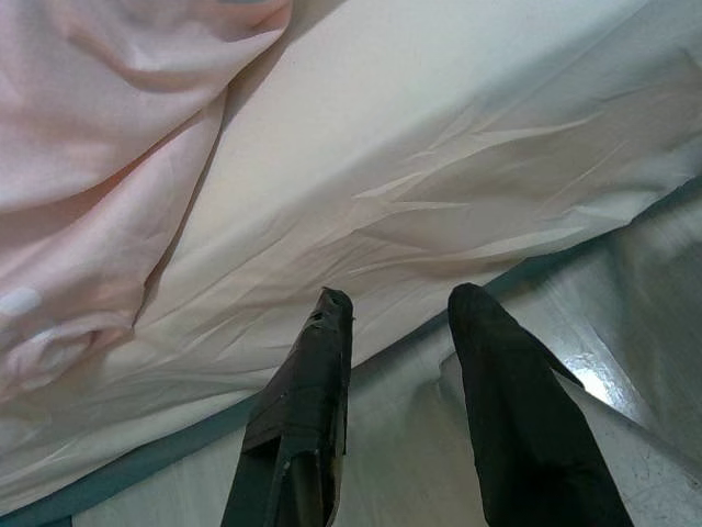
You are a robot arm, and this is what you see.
> Can you tell how far point <467, 259> is from the camera, in cm? A rough figure will do. Leave out the unit.
31
> Give me the range from the camera to point <224, 178>. Give it in cm. A rough figure will do. Leave out the unit.
24
> Estimate how far from the lens point <21, 432> is. Give it in cm. A rough figure will do. Leave out the unit.
29
